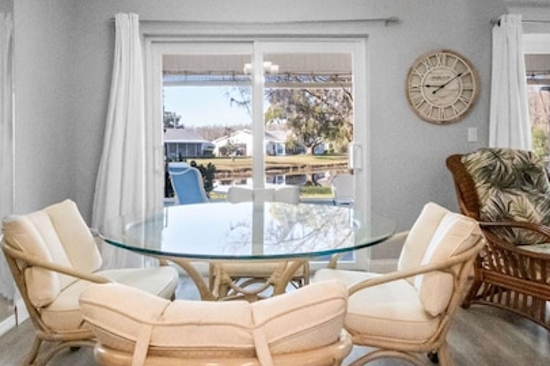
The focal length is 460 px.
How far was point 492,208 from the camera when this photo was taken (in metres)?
2.83

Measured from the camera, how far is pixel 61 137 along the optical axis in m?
3.43

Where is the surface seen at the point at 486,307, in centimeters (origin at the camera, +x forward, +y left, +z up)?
(297, -134, -78)

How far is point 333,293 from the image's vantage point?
0.87 m

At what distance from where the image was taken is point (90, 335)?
70.5 inches

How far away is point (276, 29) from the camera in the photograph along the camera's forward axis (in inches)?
144

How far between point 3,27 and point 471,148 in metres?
3.42

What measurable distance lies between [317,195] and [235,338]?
10.5 feet

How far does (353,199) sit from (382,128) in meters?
0.65

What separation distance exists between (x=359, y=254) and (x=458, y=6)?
7.23 ft

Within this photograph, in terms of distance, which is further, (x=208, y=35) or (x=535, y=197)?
(x=208, y=35)

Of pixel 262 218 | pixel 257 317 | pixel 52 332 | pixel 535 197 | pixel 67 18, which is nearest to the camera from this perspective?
pixel 257 317

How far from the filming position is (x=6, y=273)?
260 centimetres

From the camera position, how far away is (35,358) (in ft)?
6.09

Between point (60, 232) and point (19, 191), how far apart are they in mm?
977

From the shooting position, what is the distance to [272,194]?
2.92 meters

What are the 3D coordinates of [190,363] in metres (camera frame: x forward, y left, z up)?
(0.81, 0.14, -0.30)

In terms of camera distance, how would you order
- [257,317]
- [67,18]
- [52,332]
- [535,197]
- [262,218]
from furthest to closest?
[67,18]
[535,197]
[262,218]
[52,332]
[257,317]

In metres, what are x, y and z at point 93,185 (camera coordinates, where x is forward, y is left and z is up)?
(3.72, 1.44, -0.01)

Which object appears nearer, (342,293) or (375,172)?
(342,293)

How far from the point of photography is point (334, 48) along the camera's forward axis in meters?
3.78

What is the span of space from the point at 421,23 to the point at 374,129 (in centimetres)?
96

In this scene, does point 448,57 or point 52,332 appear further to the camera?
point 448,57
